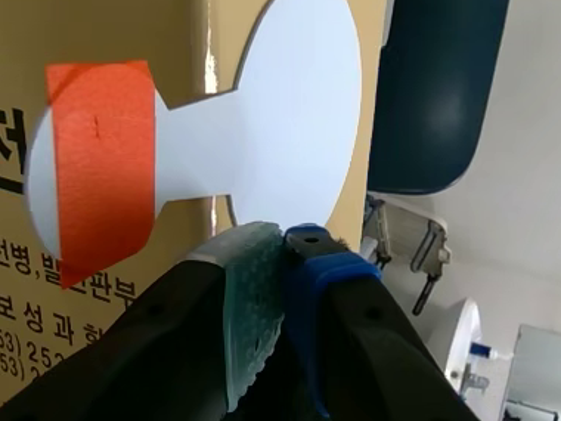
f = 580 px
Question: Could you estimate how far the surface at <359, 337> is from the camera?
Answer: 8.1 cm

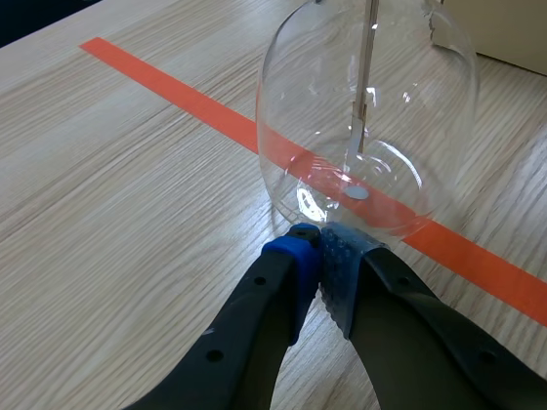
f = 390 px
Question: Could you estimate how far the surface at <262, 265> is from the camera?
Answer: 10.1 cm

